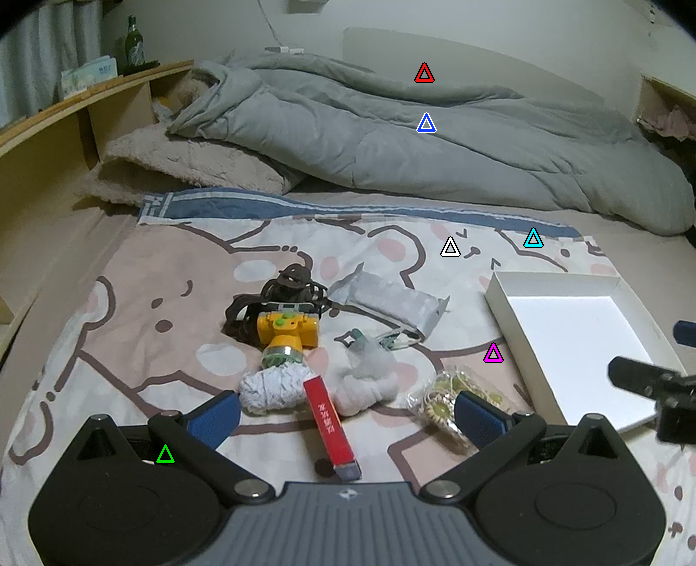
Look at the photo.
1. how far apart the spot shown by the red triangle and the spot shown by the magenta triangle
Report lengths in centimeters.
105.0 cm.
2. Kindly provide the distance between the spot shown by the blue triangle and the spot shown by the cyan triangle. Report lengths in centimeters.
39.4 cm.
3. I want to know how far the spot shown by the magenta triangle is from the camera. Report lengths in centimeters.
39.4 cm.
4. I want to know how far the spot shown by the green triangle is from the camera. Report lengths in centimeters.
8.0 cm.
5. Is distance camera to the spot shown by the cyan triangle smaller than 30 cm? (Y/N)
N.
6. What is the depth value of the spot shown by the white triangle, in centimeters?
52.1 cm.
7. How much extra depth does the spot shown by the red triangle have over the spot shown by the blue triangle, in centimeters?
20.0 cm.
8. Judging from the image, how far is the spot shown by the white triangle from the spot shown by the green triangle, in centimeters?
52.2 cm.
